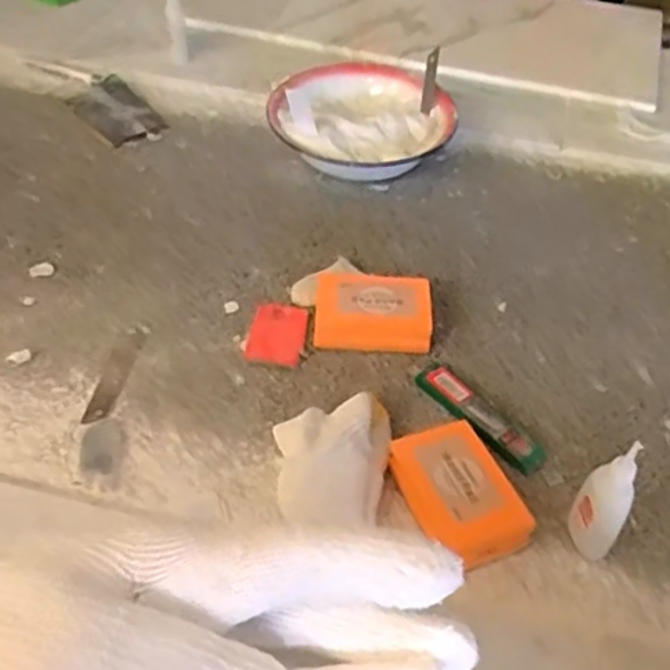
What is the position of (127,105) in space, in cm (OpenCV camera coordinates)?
(-22.7, -25.1, 87.1)

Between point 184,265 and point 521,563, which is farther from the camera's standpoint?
point 184,265

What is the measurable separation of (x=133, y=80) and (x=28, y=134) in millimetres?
139

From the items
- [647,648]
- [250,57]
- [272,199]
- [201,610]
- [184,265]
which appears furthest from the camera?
[250,57]

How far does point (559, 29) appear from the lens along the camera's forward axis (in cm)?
105.2

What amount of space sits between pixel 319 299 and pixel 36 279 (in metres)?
0.254

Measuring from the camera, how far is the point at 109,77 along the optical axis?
2.957ft

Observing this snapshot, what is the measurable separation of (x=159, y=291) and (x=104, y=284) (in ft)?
0.179

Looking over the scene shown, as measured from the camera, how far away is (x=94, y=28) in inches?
39.80

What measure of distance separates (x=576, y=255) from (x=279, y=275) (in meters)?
0.277

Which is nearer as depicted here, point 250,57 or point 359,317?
point 359,317

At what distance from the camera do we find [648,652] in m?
0.463

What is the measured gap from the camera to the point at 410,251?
2.435 ft

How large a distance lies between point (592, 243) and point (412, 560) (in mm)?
581

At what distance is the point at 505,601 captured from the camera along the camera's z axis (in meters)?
0.475

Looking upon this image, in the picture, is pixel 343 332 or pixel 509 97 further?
pixel 509 97

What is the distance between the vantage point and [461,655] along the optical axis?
0.231 m

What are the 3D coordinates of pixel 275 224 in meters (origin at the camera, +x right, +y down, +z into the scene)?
(-0.057, -0.105, 0.749)

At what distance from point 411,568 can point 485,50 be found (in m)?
0.914

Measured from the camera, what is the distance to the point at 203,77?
0.923 m

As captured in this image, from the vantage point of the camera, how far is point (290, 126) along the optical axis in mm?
805

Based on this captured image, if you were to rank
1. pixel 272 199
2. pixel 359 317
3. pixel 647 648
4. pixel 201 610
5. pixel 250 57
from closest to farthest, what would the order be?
pixel 201 610, pixel 647 648, pixel 359 317, pixel 272 199, pixel 250 57

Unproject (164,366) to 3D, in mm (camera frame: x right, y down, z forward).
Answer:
(-134, 25, 623)
